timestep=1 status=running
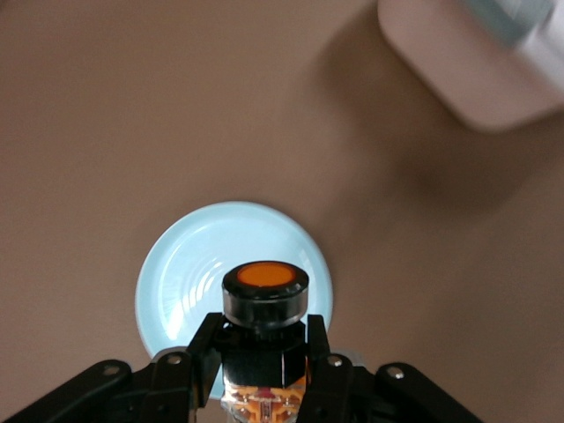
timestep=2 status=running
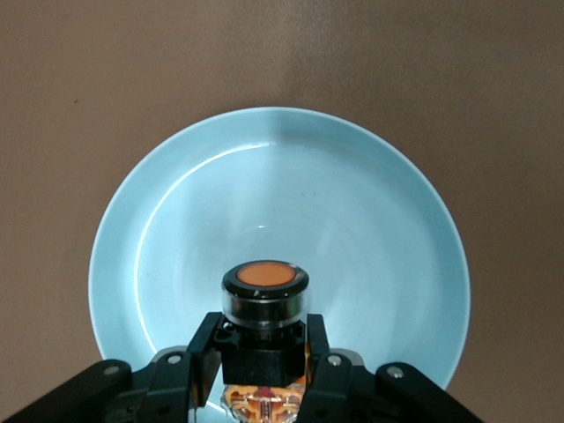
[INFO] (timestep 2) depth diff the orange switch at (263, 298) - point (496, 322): -0.053 m
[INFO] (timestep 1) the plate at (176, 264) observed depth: 0.336 m
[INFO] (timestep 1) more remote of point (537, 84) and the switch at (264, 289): point (537, 84)
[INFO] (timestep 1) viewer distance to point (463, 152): 0.359 m
